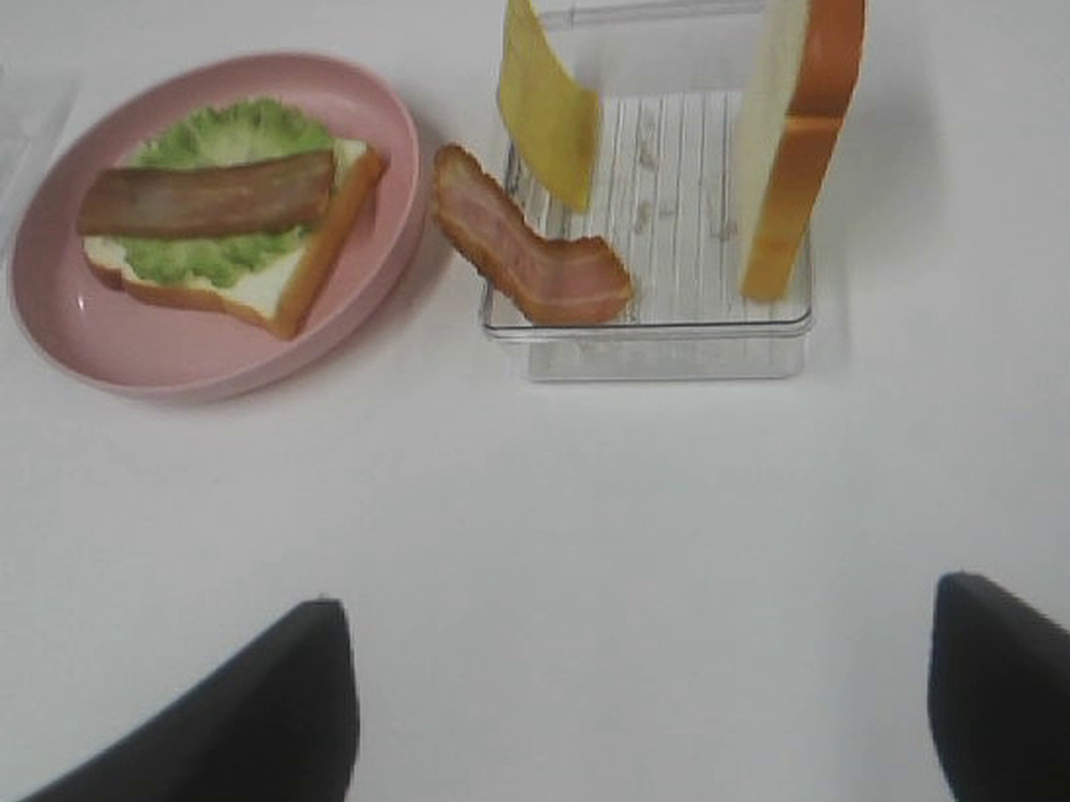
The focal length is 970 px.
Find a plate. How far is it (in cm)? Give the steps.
Pixel: (137, 349)
Edge pixels: (30, 337), (414, 122)
Span in the image = √((414 - 30)² + (337 - 122)²) = 440 px
Actual span ≈ 20.0 cm
Depth = focal length × actual span / span in the image = 970 × 20.0 / 440 = 44.1 cm
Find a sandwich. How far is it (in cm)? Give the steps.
Pixel: (227, 216)
Edge pixels: (174, 306), (274, 100)
Span in the image = √((274 - 174)² + (306 - 100)²) = 229 px
Actual span ≈ 11.9 cm
Depth = focal length × actual span / span in the image = 970 × 11.9 / 229 = 50.4 cm
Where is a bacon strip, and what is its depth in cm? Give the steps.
Pixel: (280, 192)
Edge pixels: (81, 209), (331, 188)
Span in the image = √((331 - 81)² + (209 - 188)²) = 251 px
Actual span ≈ 12.3 cm
Depth = focal length × actual span / span in the image = 970 × 12.3 / 251 = 47.5 cm
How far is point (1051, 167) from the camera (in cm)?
44.2
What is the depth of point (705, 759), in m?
0.342
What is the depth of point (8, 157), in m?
0.557
